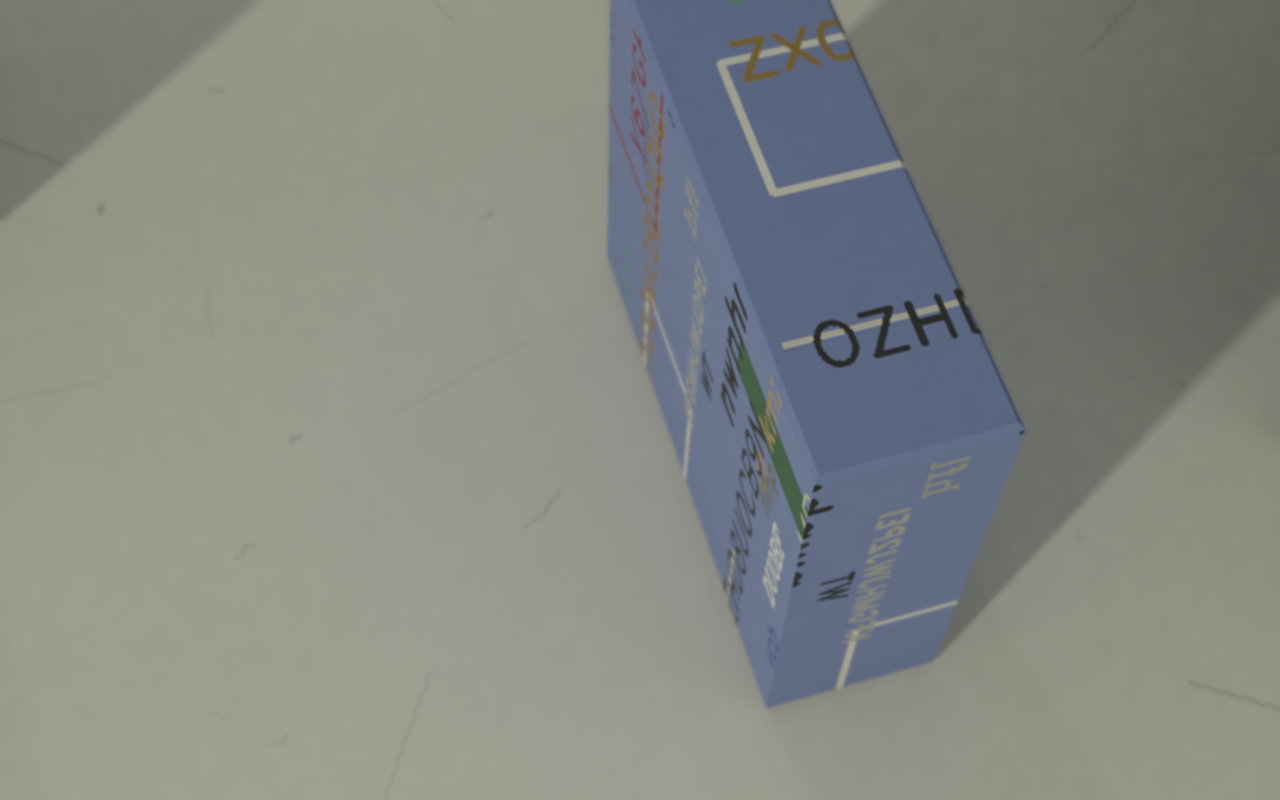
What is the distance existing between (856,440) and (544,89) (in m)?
0.138

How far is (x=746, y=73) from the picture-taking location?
25.2 centimetres

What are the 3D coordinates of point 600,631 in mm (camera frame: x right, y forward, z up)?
(-6, 291, -35)

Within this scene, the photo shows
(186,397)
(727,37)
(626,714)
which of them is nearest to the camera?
(727,37)

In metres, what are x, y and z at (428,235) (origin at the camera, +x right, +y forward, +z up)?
(-0.036, 0.326, 0.028)

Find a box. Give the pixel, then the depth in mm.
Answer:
[800, 336], 232 mm

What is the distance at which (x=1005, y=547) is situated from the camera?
299mm

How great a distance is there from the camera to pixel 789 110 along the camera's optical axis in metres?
0.249

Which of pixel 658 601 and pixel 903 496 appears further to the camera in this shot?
pixel 658 601

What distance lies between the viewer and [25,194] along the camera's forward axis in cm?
32.9

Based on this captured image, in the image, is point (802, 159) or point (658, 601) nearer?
point (802, 159)

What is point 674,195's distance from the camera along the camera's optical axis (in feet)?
0.849

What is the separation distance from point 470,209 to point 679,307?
0.222 ft

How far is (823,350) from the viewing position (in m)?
0.231

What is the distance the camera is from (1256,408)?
313 millimetres

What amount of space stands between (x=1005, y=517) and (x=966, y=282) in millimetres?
44

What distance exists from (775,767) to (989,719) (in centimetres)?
3.3

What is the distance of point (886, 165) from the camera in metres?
0.245
